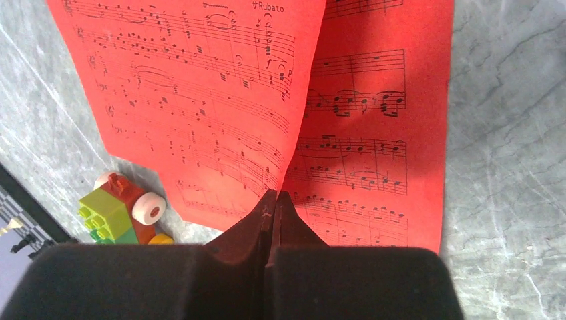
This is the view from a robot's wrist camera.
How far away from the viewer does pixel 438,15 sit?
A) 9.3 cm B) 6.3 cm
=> A
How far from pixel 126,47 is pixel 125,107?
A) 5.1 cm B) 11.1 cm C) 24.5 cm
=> A
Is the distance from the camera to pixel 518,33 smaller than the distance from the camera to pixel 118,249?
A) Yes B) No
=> B
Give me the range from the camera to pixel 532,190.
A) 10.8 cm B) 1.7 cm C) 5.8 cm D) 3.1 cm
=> A
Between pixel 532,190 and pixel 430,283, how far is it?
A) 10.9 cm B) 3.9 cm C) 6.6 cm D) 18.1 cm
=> A
